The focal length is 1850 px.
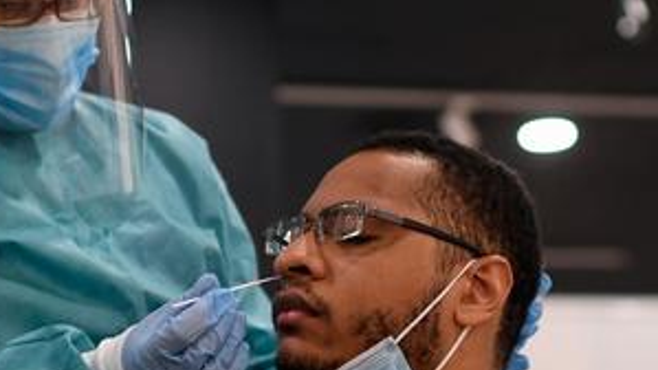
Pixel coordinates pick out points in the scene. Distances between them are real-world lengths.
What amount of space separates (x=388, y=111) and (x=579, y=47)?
0.85m

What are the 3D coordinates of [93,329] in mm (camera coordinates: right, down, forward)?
(-261, 160, 2071)

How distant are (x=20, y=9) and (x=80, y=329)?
368mm

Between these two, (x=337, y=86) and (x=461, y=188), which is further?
(x=337, y=86)

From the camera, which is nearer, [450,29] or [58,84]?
[58,84]

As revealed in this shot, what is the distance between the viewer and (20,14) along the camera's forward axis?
6.92ft

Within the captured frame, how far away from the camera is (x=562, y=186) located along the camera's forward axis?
7.96 m

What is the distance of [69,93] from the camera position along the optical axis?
2.15m

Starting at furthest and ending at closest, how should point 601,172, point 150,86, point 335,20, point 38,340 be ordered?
1. point 601,172
2. point 335,20
3. point 150,86
4. point 38,340

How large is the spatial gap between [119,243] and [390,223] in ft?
1.04

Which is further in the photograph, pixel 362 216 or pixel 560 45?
pixel 560 45

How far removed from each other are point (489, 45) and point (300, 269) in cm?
429

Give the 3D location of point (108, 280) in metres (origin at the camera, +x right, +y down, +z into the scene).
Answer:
(-0.25, 0.11, 2.09)

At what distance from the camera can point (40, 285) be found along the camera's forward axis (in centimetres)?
206

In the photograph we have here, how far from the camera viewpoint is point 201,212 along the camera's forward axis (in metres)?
2.29

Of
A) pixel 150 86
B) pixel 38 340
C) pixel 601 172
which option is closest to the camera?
pixel 38 340

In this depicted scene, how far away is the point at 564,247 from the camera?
8719 mm

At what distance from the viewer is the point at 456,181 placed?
2.14 metres

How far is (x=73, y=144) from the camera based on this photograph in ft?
7.21

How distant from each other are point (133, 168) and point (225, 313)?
0.35 meters

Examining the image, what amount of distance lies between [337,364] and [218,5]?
2.03 m

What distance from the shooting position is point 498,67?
6506 millimetres

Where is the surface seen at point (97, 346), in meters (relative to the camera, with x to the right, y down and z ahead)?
(-0.25, 0.17, 1.99)
